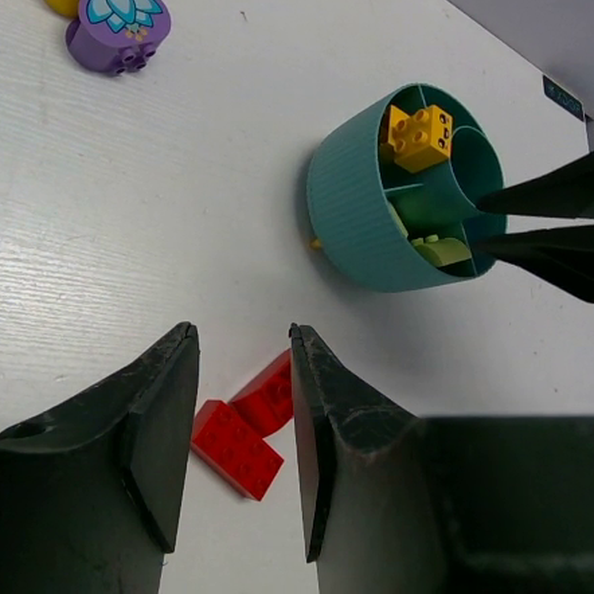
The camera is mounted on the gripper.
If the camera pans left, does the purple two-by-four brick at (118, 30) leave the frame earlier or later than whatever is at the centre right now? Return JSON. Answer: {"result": "later"}
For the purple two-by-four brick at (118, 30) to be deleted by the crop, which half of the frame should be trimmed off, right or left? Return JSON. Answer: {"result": "left"}
